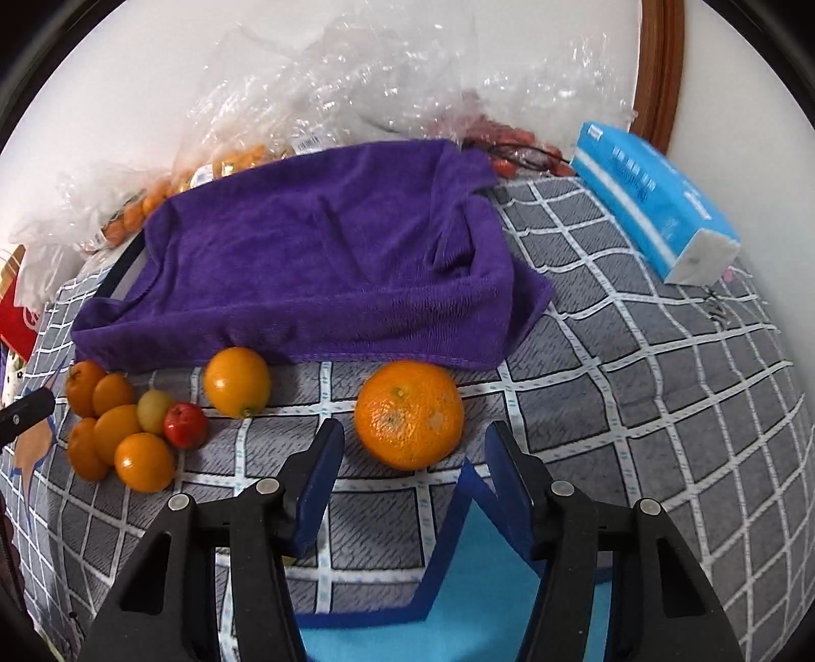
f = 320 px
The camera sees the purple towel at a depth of 19 cm.
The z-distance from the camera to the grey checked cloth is 12 cm.
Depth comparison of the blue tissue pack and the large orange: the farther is the blue tissue pack.
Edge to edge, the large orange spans 4 cm.
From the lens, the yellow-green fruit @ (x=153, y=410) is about 12 cm away.
